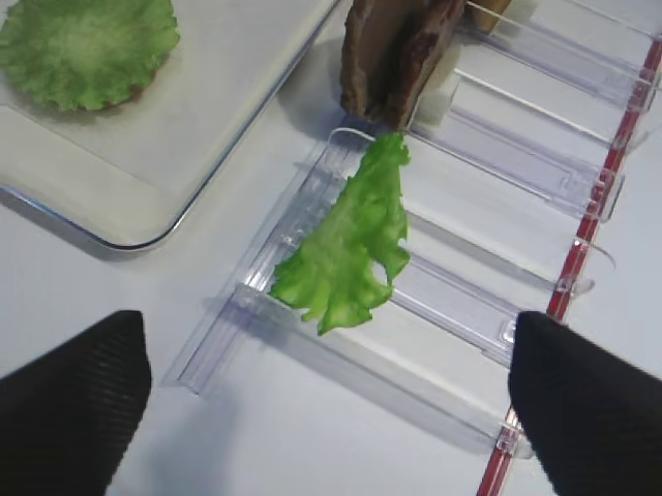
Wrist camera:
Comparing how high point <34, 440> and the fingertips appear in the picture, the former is lower.
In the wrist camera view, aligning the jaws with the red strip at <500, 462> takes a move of 0.09 metres right and 0.14 metres down.
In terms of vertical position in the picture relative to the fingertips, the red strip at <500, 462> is further down.
